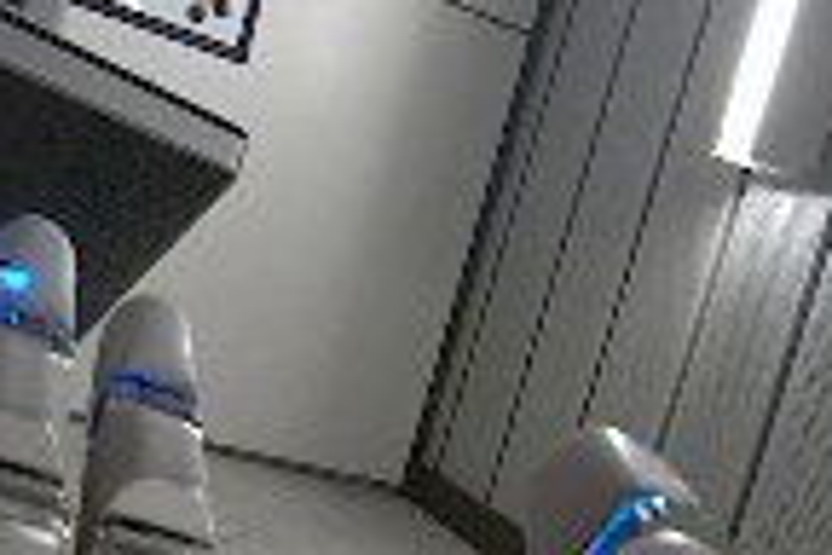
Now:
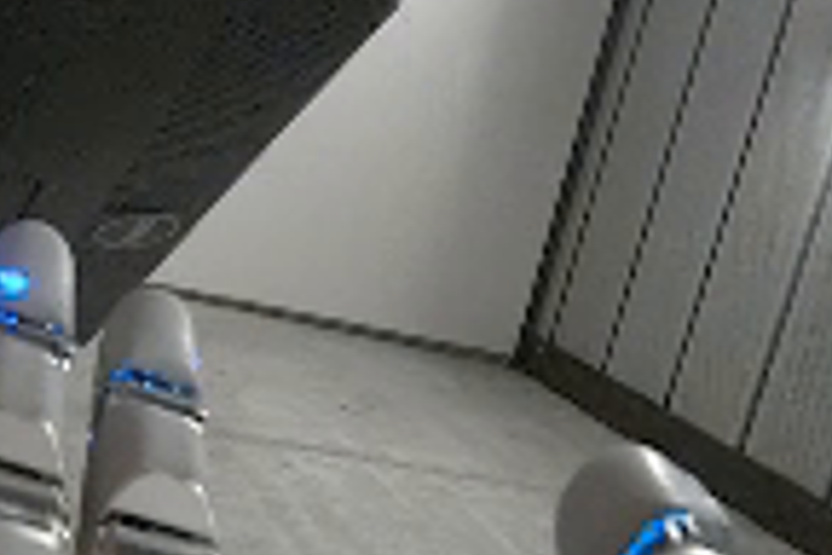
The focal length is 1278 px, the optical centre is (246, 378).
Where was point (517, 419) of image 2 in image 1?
[396, 550]
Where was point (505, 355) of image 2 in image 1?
[391, 482]
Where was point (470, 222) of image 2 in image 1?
[359, 350]
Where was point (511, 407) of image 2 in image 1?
[391, 537]
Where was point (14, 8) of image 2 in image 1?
out of view
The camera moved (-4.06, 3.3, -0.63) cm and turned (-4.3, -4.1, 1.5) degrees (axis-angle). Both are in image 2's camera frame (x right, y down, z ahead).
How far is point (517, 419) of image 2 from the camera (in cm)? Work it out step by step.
Same point in image 1: (396, 550)
Lens distortion: small, but non-square pixels can throw off triangulation
Depth ≈ 222.8 cm
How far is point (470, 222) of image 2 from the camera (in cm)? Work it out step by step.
Same point in image 1: (359, 350)
Lens distortion: small, but non-square pixels can throw off triangulation
Depth ≈ 251.5 cm
